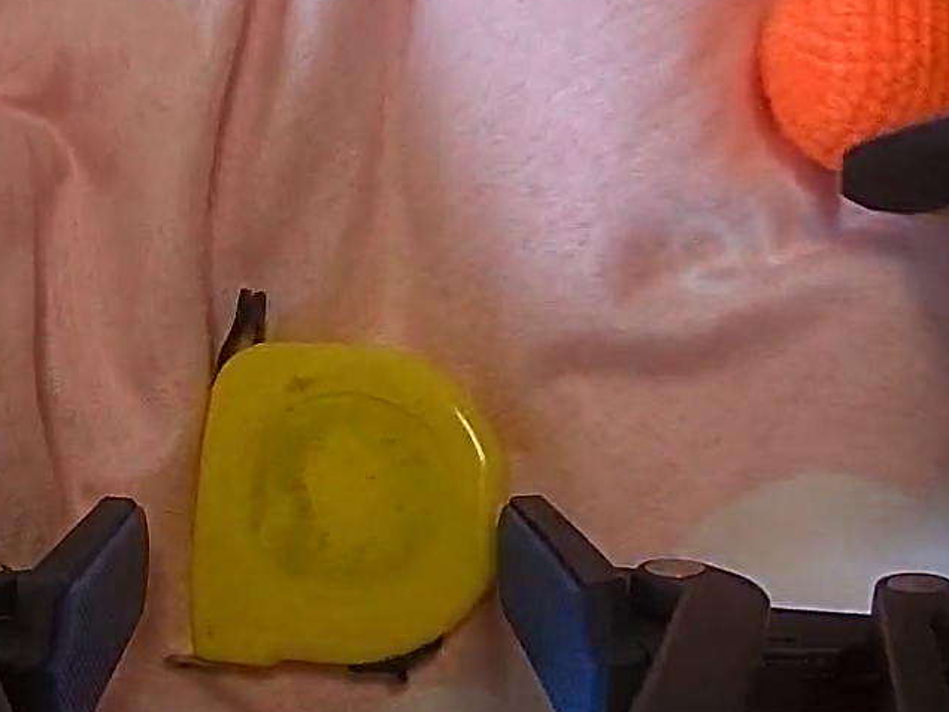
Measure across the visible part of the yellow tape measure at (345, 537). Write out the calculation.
Physical size ≈ 5.3 cm
Edge pixels: (330, 667), (368, 344)
Size in pixels = √((368 − 330)² + (667 − 344)²) = 325 px
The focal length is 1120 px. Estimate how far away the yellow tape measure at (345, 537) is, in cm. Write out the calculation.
Distance from the camera = focal length × physical size ÷ size in pixels = 1120 × 5.3 ÷ 325 = 18.3 cm
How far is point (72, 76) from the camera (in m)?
0.191
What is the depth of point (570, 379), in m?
0.181
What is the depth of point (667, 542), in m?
0.171
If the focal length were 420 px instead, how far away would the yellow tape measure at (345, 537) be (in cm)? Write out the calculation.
Distance from the camera = focal length × physical size ÷ size in pixels = 420 × 5.3 ÷ 325 = 6.8 cm
